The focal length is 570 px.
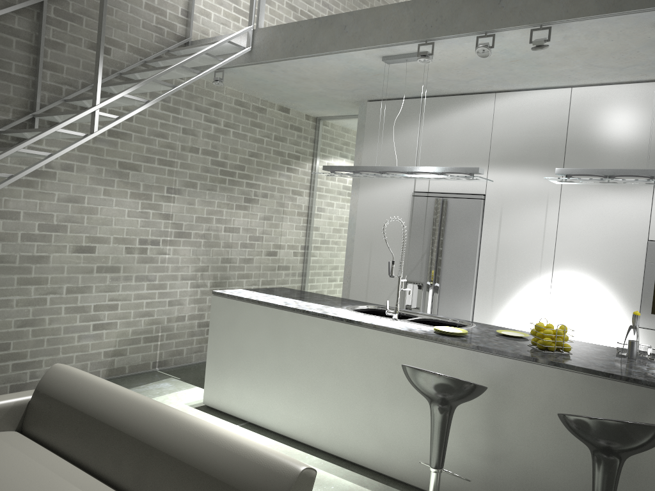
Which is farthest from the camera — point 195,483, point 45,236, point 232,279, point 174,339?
point 232,279

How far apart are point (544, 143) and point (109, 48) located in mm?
3916

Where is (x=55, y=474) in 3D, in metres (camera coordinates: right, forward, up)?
(-1.20, 2.51, -1.01)

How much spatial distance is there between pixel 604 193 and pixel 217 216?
3792 millimetres

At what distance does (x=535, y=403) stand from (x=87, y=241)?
152 inches

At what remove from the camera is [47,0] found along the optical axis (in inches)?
178

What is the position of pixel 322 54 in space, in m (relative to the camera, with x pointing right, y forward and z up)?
(-0.04, 4.64, 1.56)

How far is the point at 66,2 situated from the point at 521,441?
470 centimetres

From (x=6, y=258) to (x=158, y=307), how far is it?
155cm

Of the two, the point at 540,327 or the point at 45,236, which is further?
the point at 45,236

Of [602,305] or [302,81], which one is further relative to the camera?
[302,81]

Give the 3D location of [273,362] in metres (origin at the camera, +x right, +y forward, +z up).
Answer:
(-0.41, 4.31, -0.89)

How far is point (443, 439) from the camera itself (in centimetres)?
299

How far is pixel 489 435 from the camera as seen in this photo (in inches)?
130

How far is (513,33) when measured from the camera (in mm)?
3798

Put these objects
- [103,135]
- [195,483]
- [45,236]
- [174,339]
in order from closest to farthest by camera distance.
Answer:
[195,483] → [45,236] → [103,135] → [174,339]

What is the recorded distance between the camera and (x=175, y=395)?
4987mm

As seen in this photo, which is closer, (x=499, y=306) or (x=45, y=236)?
(x=45, y=236)

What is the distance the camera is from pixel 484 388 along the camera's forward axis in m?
2.87

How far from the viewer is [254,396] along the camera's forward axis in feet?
14.5

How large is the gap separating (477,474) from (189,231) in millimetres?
3744

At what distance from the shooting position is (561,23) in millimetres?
3537

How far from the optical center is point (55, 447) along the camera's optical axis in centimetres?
281
